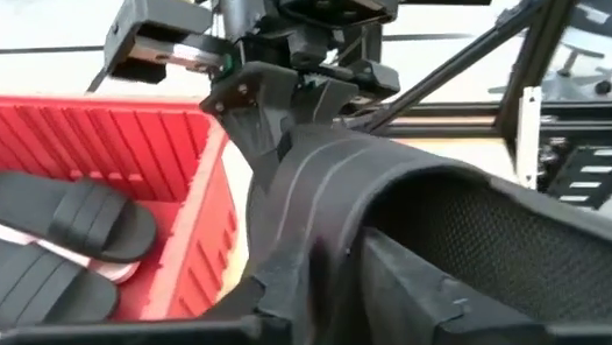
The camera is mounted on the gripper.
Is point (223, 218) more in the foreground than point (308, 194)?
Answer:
No
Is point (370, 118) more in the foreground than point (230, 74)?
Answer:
No
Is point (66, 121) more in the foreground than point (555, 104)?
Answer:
Yes
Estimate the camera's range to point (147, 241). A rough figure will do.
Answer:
50 centimetres
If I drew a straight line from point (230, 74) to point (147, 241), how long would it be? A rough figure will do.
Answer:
38 centimetres
